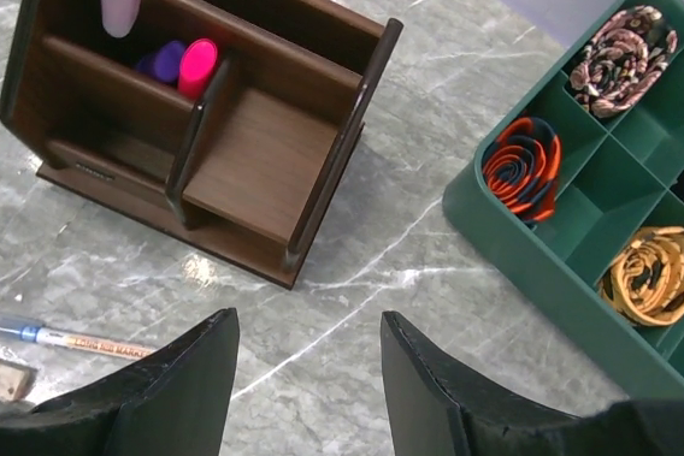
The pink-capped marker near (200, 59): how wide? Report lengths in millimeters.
17 millimeters.
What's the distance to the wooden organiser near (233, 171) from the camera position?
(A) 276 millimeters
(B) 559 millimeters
(A)
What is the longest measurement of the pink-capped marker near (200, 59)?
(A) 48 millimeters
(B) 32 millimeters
(B)
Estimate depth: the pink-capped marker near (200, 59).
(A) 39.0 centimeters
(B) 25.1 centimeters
(B)
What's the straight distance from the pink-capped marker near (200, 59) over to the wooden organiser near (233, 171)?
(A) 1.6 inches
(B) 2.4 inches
(B)
